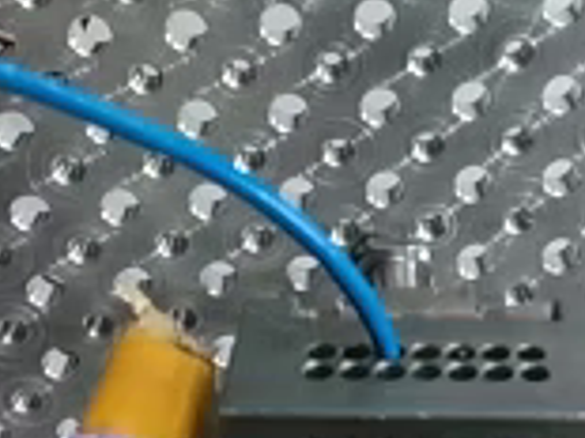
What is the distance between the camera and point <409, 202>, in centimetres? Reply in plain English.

Maybe 25.8 centimetres.

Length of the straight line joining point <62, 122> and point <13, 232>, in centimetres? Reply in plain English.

Just about 3.0 centimetres.

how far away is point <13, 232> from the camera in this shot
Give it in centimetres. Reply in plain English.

26.4 centimetres or so.

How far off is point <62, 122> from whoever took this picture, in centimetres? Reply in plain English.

Somewhere near 25.2 centimetres.

